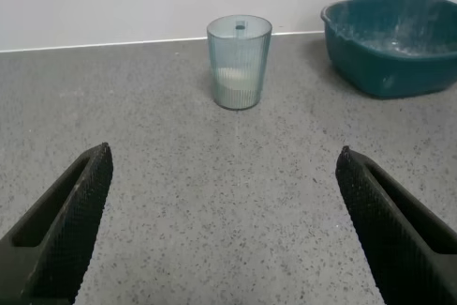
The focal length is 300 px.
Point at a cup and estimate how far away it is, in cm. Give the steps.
Pixel: (238, 62)
Endpoints: (210, 62), (265, 62)
Span in pixels = 265 - 210 = 55 px
Physical span ≈ 7.2 cm
Distance = focal length * physical span / span in pixels = 300 * 7.2 / 55 = 39.3 cm
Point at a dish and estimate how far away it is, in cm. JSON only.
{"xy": [410, 42], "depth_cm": 51.0}
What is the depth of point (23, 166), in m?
0.388
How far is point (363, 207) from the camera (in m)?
0.101
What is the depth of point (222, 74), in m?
0.406
